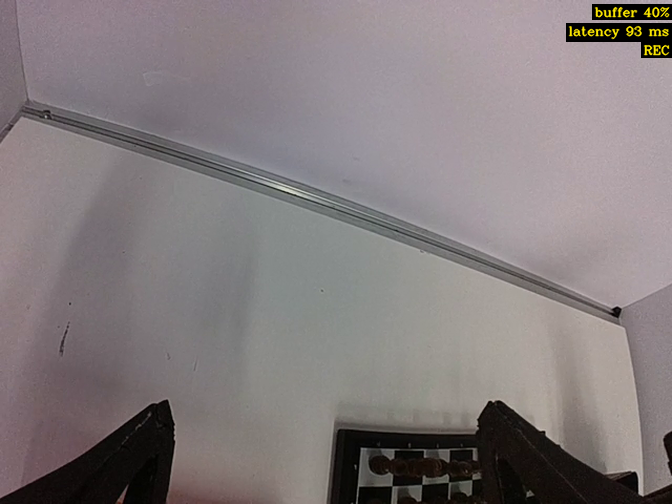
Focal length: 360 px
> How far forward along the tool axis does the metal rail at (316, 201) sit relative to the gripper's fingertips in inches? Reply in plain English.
Along the gripper's pointing direction, the metal rail at (316, 201) lies ahead of the fingertips by 12.0 inches.
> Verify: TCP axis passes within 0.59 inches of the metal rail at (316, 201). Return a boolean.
False
